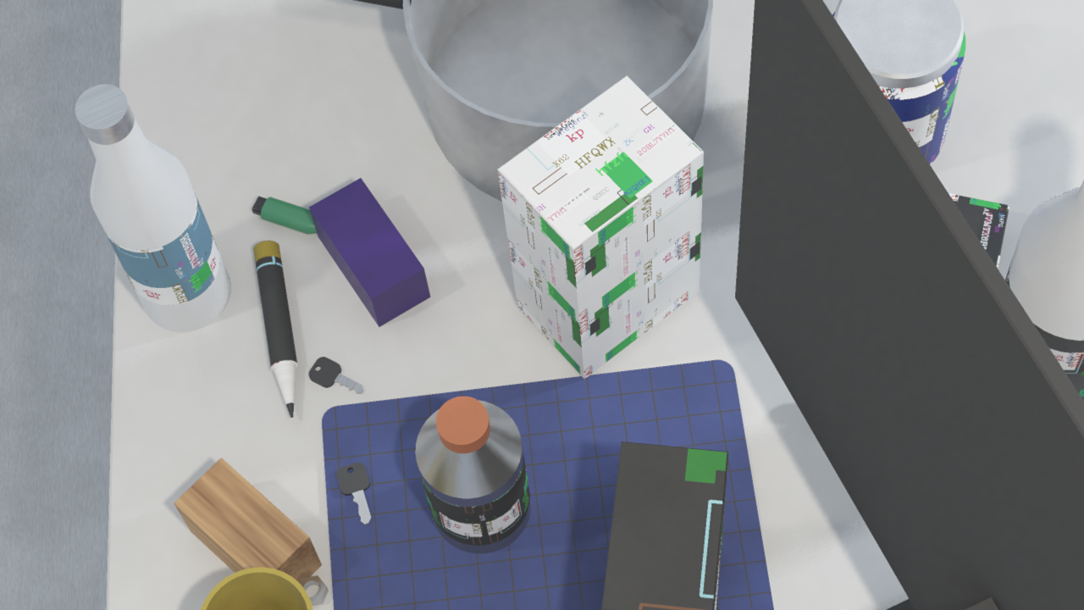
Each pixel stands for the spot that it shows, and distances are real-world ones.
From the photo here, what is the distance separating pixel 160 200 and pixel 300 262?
0.549ft

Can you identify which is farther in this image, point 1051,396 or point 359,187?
point 359,187

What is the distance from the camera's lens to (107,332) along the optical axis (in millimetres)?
2198

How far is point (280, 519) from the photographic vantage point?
1235 millimetres

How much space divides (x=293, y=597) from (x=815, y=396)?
0.326 meters

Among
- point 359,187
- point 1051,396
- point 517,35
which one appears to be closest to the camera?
point 1051,396

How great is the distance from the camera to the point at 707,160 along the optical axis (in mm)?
1389

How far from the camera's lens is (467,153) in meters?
1.350

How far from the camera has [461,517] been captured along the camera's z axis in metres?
1.214

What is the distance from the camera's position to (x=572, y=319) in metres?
1.252

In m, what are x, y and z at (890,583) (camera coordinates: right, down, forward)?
(0.212, 0.170, 1.249)

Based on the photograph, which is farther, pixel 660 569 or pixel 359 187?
pixel 359 187

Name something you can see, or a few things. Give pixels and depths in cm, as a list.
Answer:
- block (370,252): 132.4 cm
- key (356,487): 129.0 cm

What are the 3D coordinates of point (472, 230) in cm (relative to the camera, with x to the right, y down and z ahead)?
(-4.7, -5.0, 137.5)

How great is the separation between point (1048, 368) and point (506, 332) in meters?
0.603

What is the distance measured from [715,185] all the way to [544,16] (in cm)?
18.0

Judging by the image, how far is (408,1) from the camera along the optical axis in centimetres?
132.5

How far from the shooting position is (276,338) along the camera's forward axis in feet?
4.354
